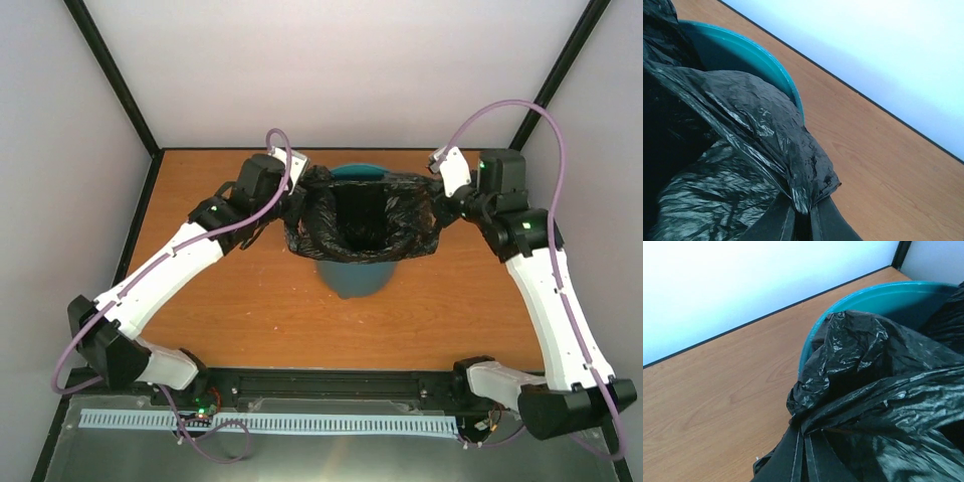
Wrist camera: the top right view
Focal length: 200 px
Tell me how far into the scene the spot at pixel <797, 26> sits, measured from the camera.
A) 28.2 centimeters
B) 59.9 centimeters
B
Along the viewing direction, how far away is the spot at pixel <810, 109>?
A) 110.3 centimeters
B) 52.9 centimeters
B
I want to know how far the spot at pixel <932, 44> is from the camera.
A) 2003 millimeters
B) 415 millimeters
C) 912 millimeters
B
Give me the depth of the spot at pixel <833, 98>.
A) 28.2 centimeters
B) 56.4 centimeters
B
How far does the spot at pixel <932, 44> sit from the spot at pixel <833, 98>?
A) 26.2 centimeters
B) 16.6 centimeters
A
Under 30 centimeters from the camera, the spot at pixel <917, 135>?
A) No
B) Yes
A
